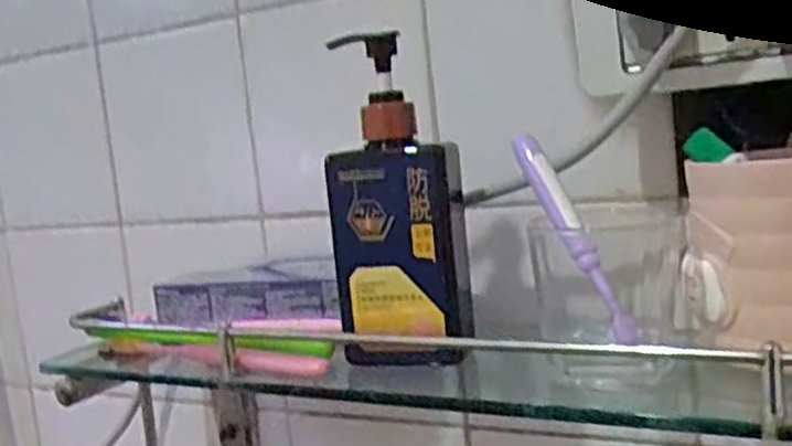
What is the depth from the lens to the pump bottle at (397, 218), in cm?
45.9
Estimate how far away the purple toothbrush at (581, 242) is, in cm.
41.9
